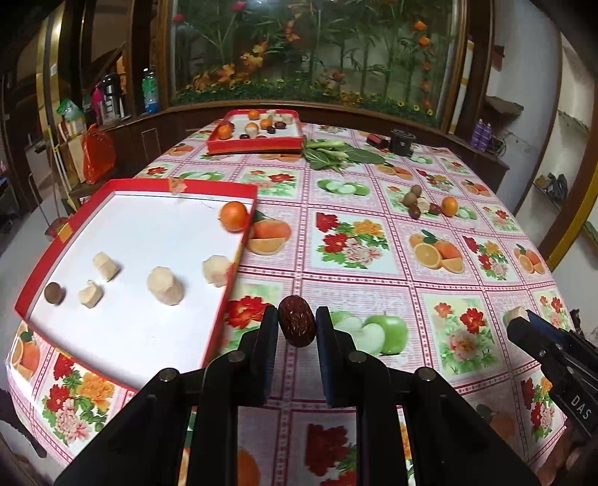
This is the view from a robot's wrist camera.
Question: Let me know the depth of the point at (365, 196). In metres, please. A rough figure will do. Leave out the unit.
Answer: 0.34

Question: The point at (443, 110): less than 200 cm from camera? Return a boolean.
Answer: True

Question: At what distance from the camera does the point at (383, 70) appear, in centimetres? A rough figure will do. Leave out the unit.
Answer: 99

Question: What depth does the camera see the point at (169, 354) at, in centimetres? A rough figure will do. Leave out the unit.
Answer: 15

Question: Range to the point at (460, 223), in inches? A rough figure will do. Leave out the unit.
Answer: 13

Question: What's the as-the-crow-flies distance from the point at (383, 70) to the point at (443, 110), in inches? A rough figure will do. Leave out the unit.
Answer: 18

